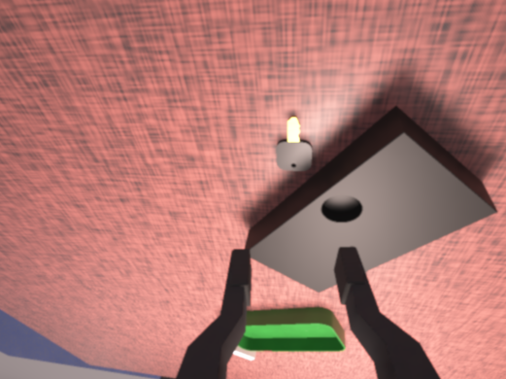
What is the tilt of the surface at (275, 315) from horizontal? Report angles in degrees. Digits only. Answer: 90
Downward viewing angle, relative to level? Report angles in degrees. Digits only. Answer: 45
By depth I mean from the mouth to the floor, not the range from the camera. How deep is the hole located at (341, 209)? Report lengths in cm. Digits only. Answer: 1.2
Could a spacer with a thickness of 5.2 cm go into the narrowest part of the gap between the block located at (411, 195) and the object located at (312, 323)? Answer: yes
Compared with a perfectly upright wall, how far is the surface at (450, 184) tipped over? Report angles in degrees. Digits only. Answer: 90
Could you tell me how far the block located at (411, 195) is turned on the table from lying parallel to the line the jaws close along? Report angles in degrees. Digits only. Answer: 54
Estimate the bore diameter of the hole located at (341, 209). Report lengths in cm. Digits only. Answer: 2.9
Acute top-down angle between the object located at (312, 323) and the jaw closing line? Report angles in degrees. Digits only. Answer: 23
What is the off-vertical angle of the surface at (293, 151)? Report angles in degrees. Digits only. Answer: 90
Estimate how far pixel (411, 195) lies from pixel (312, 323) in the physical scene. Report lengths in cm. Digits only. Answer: 24.6
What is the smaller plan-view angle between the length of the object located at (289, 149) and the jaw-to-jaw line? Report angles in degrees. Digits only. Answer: 88
